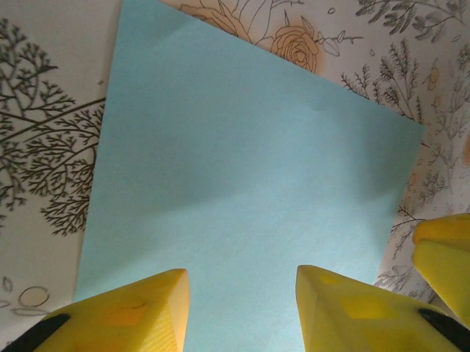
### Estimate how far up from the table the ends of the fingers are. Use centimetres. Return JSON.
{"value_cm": 2.9}

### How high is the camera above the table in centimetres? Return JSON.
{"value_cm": 9.4}

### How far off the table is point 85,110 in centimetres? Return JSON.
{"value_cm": 0.0}

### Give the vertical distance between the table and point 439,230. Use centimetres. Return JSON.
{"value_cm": 3.1}

